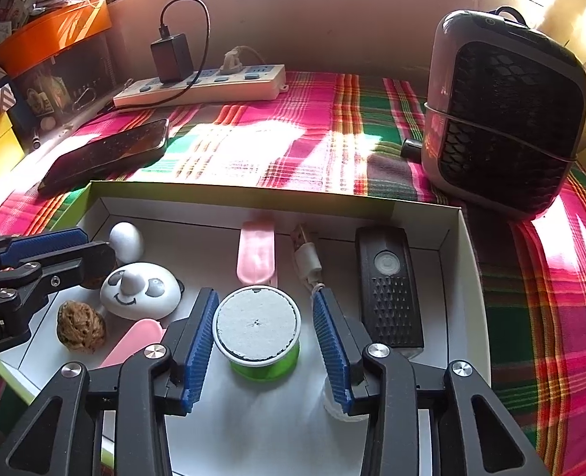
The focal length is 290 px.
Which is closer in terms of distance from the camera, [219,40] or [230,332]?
[230,332]

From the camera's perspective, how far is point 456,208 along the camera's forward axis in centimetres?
13.5

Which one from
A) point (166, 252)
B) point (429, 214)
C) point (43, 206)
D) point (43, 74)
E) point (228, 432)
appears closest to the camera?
point (228, 432)

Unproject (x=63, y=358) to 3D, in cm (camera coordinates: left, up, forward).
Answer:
(13.1, -7.4, 11.8)

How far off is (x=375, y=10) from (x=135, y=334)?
1.622 ft

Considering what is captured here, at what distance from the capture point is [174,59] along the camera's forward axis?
309 millimetres

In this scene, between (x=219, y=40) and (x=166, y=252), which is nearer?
(x=166, y=252)

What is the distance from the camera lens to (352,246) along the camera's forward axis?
164 millimetres

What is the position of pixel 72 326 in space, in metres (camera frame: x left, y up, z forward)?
(0.105, -0.046, 0.105)

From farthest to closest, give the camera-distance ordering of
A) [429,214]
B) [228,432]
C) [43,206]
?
[43,206] → [429,214] → [228,432]

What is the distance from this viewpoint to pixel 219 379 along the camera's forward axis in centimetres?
12.0

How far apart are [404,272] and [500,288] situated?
7.8 centimetres

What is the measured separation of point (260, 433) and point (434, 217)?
0.134 m

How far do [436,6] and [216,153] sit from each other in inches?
16.21

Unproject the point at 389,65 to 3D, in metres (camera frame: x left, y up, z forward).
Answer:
(-0.164, 0.276, 0.390)

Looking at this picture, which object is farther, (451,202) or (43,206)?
(43,206)

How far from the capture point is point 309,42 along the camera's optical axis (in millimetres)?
393

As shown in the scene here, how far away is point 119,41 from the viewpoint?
1.358 ft

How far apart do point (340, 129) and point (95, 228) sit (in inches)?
9.15

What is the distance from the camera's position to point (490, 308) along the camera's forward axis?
13.5 cm

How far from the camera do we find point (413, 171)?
213 mm

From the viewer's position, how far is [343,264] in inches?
6.18

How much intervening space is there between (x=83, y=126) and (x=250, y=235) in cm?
40.9
